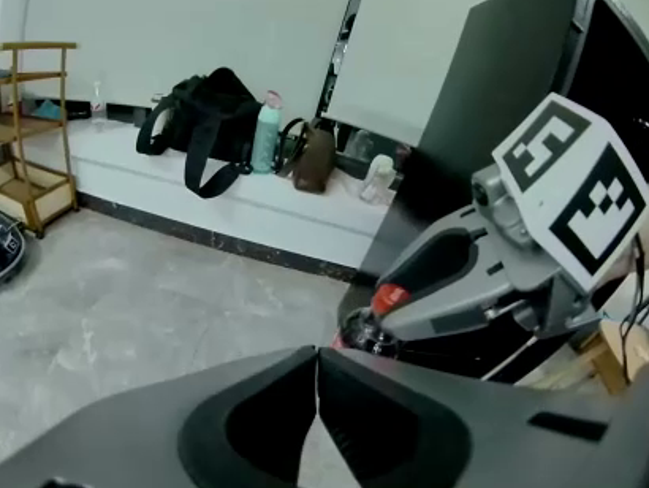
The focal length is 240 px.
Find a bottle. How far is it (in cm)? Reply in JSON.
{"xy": [269, 121], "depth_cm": 75.5}
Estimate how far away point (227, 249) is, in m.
1.03
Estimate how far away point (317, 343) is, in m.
0.80
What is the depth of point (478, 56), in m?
0.38
